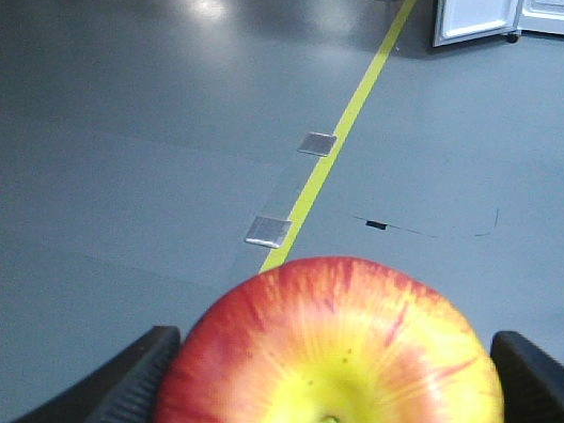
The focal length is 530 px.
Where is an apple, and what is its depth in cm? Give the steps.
Location: (331, 386)
Edges: (162, 382), (499, 382)
Size in pixels = 499 - 162 = 337 px
Physical size ≈ 6.9 cm
Distance = focal length × physical size / size in pixels = 530 × 6.9 / 337 = 10.9 cm
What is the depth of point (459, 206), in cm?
166.5
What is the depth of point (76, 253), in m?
1.627
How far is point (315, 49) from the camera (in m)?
2.352
